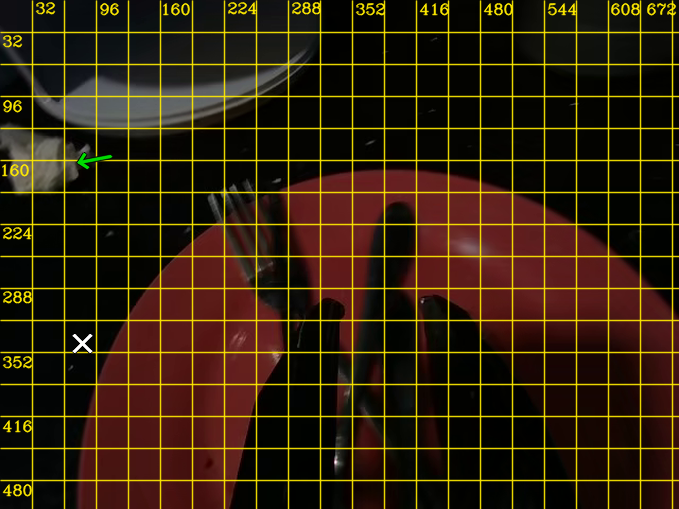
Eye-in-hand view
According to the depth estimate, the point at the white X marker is 19.0 cm from the camera.
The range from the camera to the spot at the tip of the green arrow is 25.8 cm.
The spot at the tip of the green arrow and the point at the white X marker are 12.4 cm apart.
